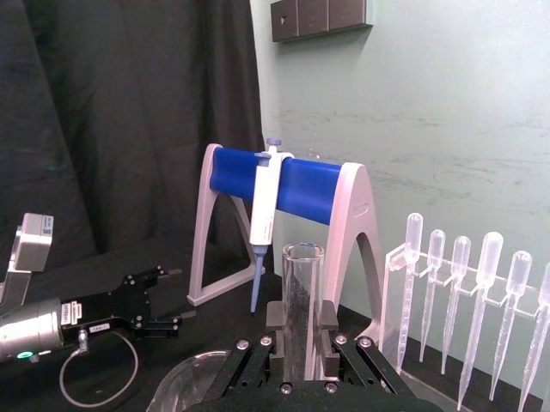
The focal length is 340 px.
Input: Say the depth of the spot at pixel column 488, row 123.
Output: ~23.6 inches
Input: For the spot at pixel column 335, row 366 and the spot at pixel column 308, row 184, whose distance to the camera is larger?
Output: The spot at pixel column 308, row 184
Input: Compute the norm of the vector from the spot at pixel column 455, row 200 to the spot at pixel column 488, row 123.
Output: ~6.3 inches
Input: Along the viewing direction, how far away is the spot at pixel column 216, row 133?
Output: ~35.8 inches
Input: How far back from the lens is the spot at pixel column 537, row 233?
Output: ~23.6 inches
